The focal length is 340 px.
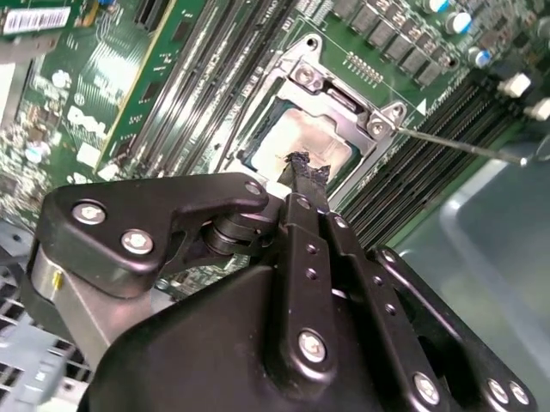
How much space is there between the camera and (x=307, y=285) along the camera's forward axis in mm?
77

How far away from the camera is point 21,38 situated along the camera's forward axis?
116mm

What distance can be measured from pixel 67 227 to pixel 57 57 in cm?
13.9

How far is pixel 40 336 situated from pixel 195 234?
8.25 inches

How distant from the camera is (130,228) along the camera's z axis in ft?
0.239

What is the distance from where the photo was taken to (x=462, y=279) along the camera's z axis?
171 millimetres

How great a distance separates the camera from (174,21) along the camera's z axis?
132mm

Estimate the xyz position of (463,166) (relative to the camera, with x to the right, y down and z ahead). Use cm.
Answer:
(10.6, -2.1, 18.9)

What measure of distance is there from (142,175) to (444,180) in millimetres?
172

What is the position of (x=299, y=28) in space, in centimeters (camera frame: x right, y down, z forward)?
(1.2, -8.1, 15.6)

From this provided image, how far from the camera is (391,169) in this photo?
18.9cm

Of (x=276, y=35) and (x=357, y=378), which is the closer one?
(x=357, y=378)

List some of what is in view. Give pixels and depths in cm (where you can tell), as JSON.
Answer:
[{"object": "thin metal locking lever", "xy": [465, 147]}, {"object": "chip", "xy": [310, 132], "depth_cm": 17.4}]

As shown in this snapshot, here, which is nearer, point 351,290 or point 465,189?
point 351,290

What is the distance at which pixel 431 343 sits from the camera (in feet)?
0.323

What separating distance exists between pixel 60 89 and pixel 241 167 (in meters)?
0.099

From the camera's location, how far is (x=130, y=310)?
6.9cm

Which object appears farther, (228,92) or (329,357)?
(228,92)
